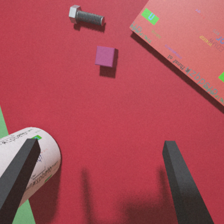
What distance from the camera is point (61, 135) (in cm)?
25.1

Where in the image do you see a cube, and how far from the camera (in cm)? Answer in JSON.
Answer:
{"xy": [106, 56], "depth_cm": 19.6}

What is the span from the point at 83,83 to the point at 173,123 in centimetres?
11.2

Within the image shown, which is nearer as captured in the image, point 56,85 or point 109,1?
point 109,1

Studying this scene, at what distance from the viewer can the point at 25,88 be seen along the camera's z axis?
250 millimetres

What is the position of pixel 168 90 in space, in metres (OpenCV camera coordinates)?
(0.060, -0.023, 0.206)

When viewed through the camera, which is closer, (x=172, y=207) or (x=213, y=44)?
(x=213, y=44)

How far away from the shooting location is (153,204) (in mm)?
238

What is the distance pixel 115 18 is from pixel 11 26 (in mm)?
131

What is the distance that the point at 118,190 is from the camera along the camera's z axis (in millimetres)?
246

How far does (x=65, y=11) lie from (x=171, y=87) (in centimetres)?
14.4

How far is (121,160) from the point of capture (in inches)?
9.31

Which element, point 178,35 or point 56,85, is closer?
point 178,35

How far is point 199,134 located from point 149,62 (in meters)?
0.09

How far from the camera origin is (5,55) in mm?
247

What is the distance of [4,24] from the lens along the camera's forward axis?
239mm

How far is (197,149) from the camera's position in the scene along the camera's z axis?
8.29 inches

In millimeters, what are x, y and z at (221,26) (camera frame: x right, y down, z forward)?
(98, -77, 173)

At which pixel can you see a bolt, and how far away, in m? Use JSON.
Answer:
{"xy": [84, 16], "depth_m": 0.200}
